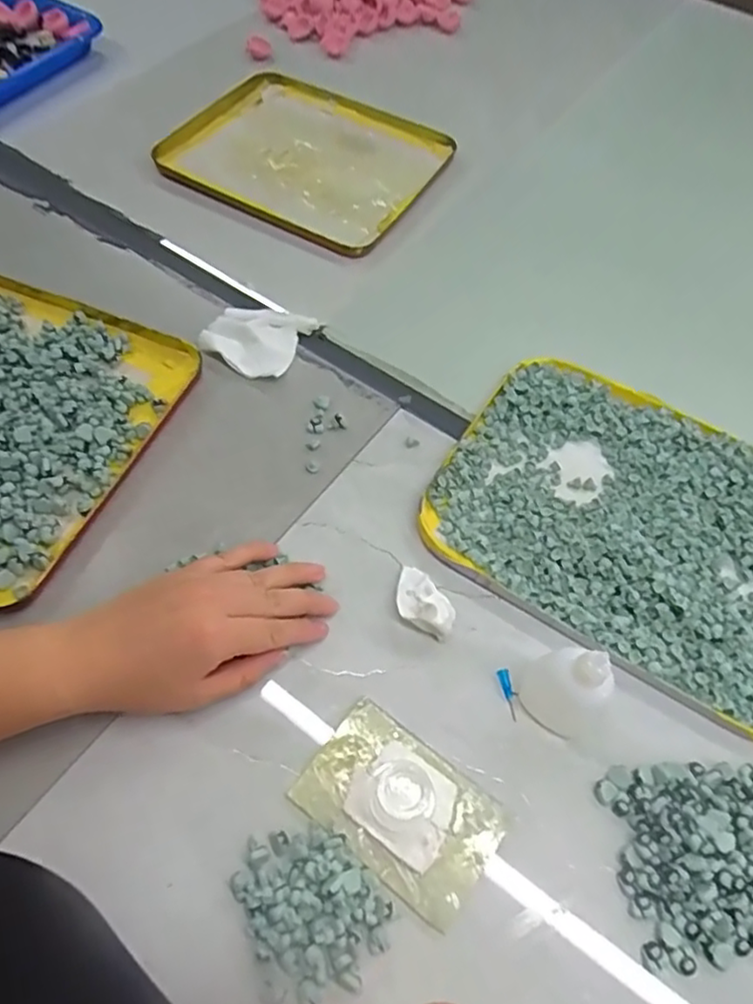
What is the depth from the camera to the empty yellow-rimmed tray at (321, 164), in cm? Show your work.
Edge pixels: (152, 158), (454, 141)
Real size across the view ≈ 30.6 cm
Apparent size = √((454 − 152)² + (158 − 141)²) = 302 px
Focal length ≈ 660 px
Distance = focal length × real size / apparent size = 660 × 30.6 / 302 = 66.9 cm
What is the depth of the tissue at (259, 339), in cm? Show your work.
Edge pixels: (197, 342), (320, 325)
Real size across the view ≈ 10.2 cm
Apparent size = √((320 − 197)² + (342 − 325)²) = 124 px
Distance = focal length × real size / apparent size = 660 × 10.2 / 124 = 54.3 cm
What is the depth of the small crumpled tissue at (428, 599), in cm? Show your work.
Edge pixels: (397, 585), (454, 621)
Real size across the view ≈ 4.3 cm
Apparent size = √((454 − 397)² + (621 − 585)²) = 67 px
Distance = focal length × real size / apparent size = 660 × 4.3 / 67 = 42.4 cm
